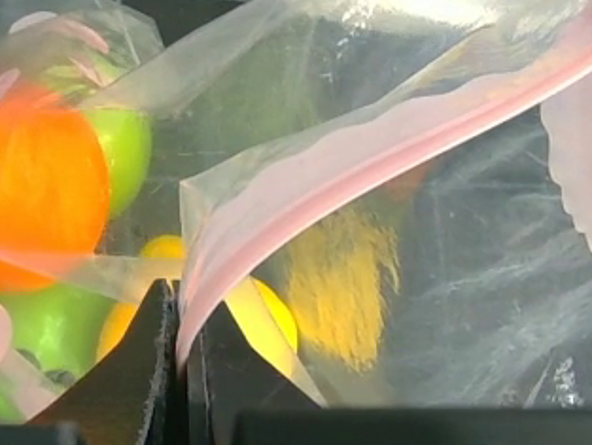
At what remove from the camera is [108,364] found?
0.333 feet

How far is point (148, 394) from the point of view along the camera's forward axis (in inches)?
3.54

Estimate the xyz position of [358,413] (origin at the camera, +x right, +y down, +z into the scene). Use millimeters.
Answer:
(3, 9, 36)

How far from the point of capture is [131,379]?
3.75 inches

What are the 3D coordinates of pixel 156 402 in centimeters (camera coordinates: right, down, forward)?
(-1.7, 2.2, 8.8)

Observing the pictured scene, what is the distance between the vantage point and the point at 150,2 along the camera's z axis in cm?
40.3

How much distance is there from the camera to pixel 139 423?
0.263ft

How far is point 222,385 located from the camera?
9.4 cm

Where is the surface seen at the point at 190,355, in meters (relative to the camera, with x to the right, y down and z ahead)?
(-0.016, 0.020, 0.110)

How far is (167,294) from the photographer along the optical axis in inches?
5.62

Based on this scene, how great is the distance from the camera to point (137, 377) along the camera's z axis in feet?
0.316

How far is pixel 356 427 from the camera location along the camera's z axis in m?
0.035
